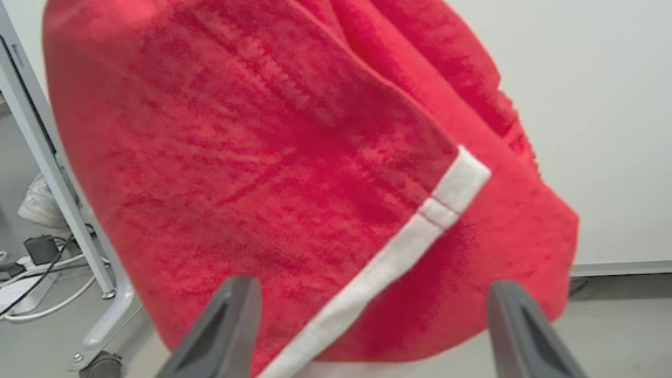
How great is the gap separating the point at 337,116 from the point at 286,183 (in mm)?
19

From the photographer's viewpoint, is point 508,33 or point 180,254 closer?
point 180,254

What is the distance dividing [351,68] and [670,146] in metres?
0.70

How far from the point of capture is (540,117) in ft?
2.35

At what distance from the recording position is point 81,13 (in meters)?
0.13

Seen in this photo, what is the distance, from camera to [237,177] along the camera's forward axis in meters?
0.13

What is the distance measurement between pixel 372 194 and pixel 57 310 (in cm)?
124.2

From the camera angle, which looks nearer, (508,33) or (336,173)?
(336,173)

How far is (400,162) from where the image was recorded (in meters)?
0.12

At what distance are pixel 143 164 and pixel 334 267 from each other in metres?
0.05

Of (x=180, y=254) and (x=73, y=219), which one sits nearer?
(x=180, y=254)

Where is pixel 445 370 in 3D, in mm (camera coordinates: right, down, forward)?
(151, 254, 764)

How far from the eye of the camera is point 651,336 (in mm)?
735

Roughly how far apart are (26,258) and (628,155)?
132.6 centimetres

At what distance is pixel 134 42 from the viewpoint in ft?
0.41

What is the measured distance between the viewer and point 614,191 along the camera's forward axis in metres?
0.73

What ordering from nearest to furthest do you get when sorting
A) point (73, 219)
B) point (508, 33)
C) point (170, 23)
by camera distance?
point (170, 23), point (508, 33), point (73, 219)

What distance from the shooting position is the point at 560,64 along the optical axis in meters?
0.69

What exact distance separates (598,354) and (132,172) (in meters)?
0.75

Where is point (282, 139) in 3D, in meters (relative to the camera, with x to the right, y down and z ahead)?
(-0.011, -0.010, 0.126)

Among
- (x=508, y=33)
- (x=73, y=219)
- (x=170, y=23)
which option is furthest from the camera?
(x=73, y=219)

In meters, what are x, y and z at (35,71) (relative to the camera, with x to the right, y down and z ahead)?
(-0.441, -0.169, 0.893)

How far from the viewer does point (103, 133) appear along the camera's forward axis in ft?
0.44
